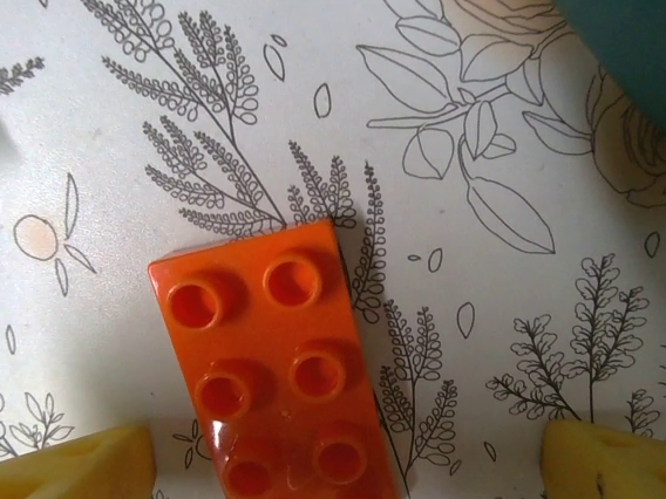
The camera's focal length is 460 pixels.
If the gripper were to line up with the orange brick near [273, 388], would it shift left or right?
Left.

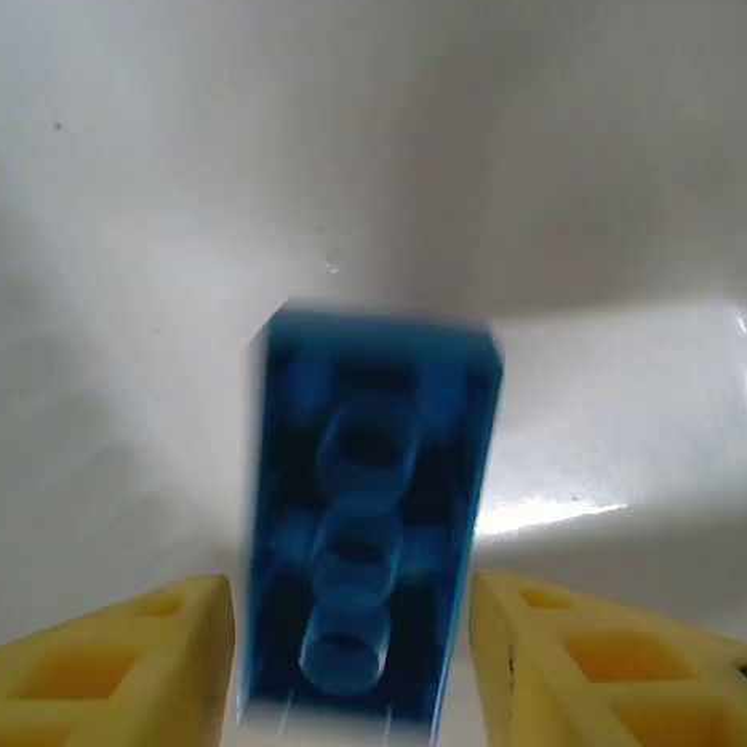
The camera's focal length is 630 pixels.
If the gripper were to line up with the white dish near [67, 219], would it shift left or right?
Left.

